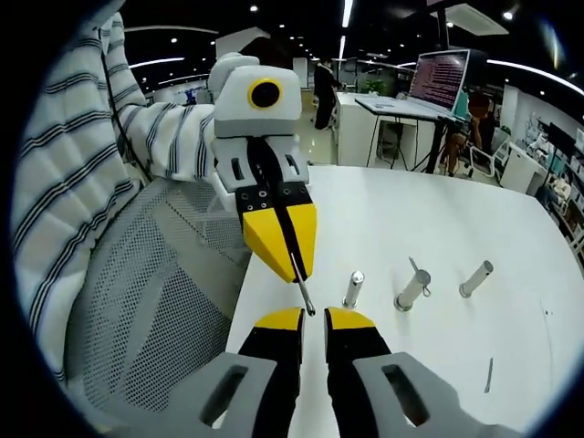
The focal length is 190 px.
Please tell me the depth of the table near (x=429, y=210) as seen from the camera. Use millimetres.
~348 millimetres
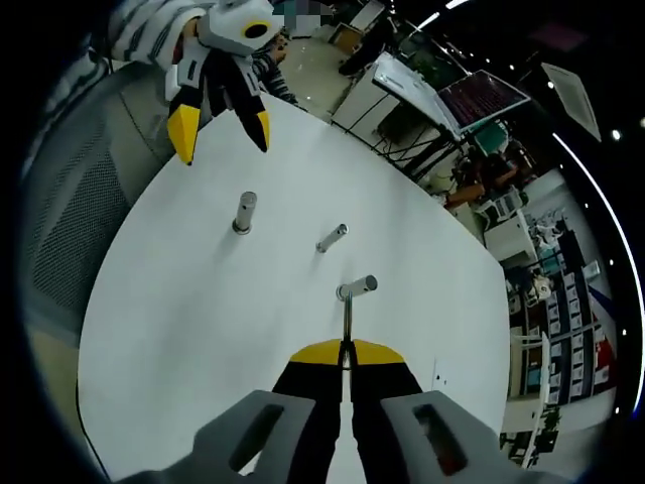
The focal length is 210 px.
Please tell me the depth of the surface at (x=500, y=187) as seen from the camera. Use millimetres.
~1719 millimetres
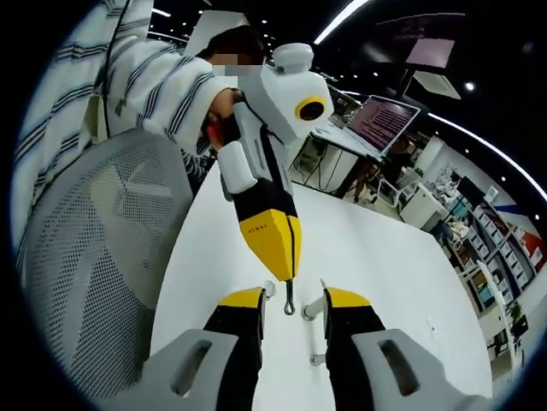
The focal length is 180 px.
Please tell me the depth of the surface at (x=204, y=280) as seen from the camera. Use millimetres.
~222 millimetres
